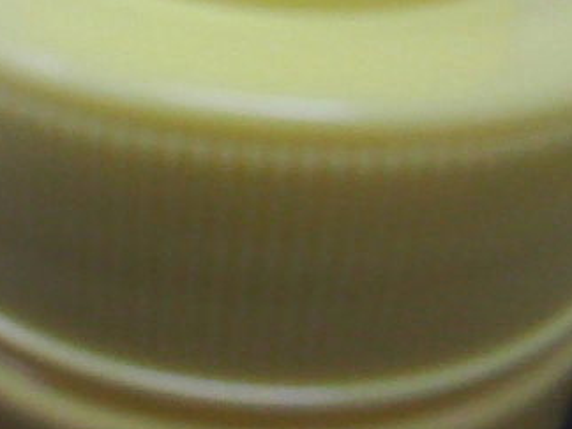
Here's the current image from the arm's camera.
What's the camera's distance to the point at (x=105, y=359)?
=> Around 2.1 inches.
Length of the straight line joining the point at (x=278, y=274) and the point at (x=105, y=359)?
=> Around 0.5 inches.
What's the camera depth reading for the point at (x=87, y=9)?
=> Around 1.9 inches.
depth of the point at (x=13, y=352)
=> Around 2.2 inches.
what depth is the point at (x=126, y=332) at
=> Around 2.1 inches.
Determine whether the point at (x=278, y=274) is positioned at a distance of less than 5 inches from the camera.
=> Yep.
How much distance lies between the point at (x=564, y=343) and the point at (x=13, y=352), point to point?
=> Around 1.6 inches.
Now determine: the point at (x=196, y=150) or the point at (x=564, y=343), which is farther from the camera?
=> The point at (x=564, y=343).
